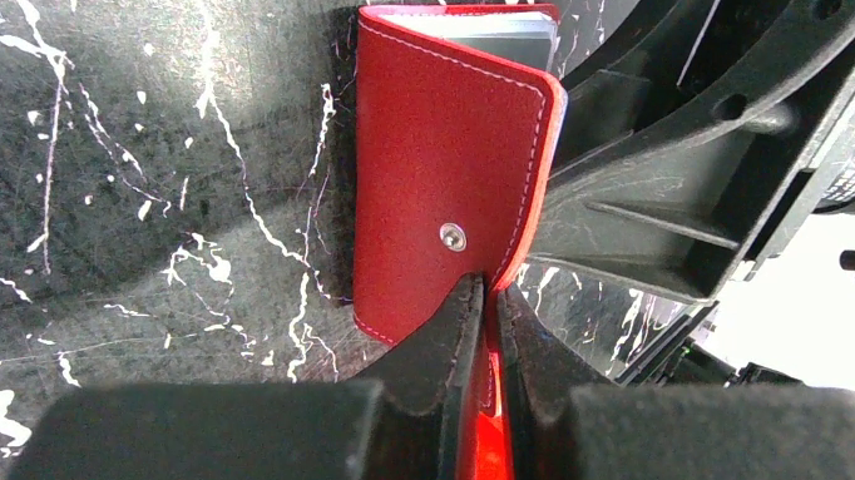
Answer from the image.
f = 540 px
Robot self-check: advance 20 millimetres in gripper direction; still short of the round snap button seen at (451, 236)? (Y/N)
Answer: N.
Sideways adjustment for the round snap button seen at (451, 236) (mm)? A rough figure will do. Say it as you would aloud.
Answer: Left: ten millimetres.
